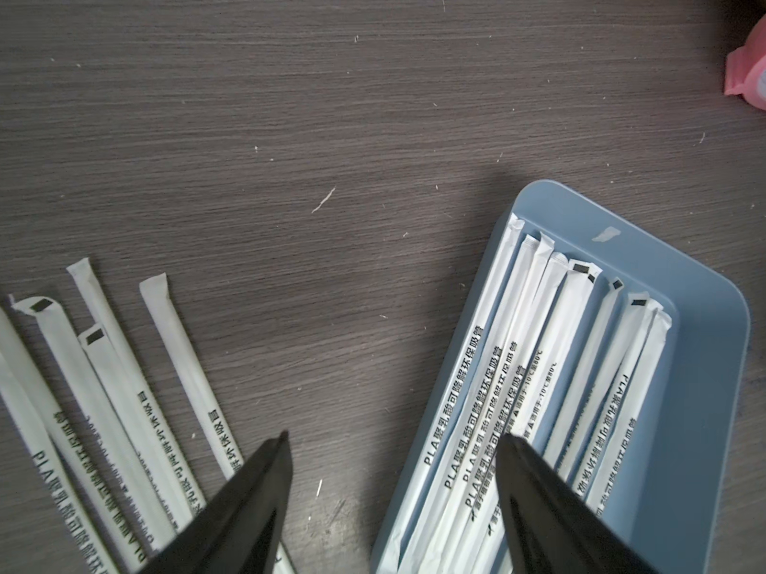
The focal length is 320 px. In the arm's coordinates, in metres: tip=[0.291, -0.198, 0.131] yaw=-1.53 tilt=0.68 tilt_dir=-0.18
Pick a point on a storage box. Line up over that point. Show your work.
Storage box: at (695, 398)
Spot straight below the gripper: (353, 399)
Error right in the image ≈ 0.237 m
Error up in the image ≈ -0.004 m
Image right, in the arm's axes = (cos(yaw), sin(yaw)) = (cos(-1.53), sin(-1.53)) = (0.041, -0.999)
Image up, in the arm's axes = (-sin(yaw), cos(yaw)) = (0.999, 0.041)
Move = error right × image right + error up × image up = 0.237 × (0.041, -0.999) + (-0.004) × (0.999, 0.041) = (0.006, -0.237) m
New position = tip + move = (0.291, -0.198) + (0.006, -0.237) = (0.297, -0.435) m
Distance to move = √(0.006² + (-0.237)²) = 0.237 m
Lined up before moving (within 0.02 m)? 0.237 ≥ 0.02, so no
